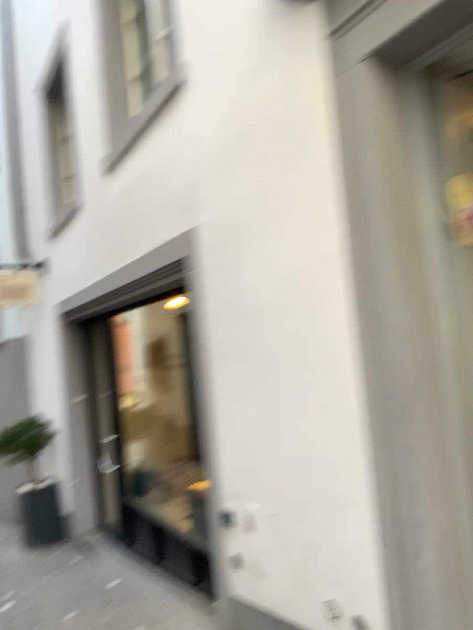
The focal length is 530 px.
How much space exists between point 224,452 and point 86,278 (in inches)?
96.0

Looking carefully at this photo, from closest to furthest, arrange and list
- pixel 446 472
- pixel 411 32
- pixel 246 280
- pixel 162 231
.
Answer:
pixel 411 32
pixel 446 472
pixel 246 280
pixel 162 231

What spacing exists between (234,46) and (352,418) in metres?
1.68

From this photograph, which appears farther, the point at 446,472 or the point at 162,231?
the point at 162,231

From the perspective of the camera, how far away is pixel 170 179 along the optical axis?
300 centimetres

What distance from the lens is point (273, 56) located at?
6.98 feet

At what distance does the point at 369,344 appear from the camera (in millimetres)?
1807

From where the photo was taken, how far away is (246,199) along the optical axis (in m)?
2.35

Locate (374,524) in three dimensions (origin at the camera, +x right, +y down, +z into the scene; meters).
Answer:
(0.48, 0.74, 1.81)

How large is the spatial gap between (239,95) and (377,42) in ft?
2.53

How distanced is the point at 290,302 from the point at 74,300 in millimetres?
3194

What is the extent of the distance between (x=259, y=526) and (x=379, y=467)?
0.87 meters

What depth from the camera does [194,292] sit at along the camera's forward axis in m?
2.79

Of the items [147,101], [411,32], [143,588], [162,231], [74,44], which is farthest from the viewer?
[74,44]

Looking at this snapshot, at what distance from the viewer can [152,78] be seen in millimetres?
3406

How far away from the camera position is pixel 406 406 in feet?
5.72

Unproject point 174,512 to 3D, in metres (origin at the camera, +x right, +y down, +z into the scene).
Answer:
(-0.51, 1.71, 4.43)

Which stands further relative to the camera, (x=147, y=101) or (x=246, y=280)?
(x=147, y=101)

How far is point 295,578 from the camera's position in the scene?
86.2 inches

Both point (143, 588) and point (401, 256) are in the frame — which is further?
point (143, 588)

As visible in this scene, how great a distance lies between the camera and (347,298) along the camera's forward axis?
1882 mm

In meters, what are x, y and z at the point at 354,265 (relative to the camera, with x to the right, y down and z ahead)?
(0.42, -0.15, 1.85)

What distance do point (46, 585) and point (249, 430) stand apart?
3.18 metres
